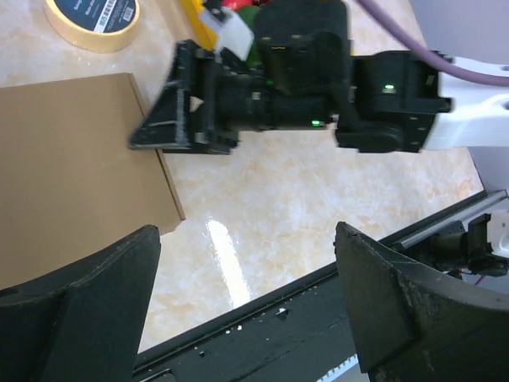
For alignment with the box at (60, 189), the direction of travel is left.
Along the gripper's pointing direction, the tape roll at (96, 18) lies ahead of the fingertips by 0.331 meters.
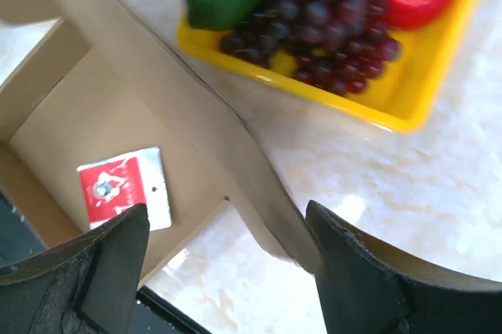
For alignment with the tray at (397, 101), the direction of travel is right.
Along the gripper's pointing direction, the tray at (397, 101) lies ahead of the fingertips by 0.181 meters.
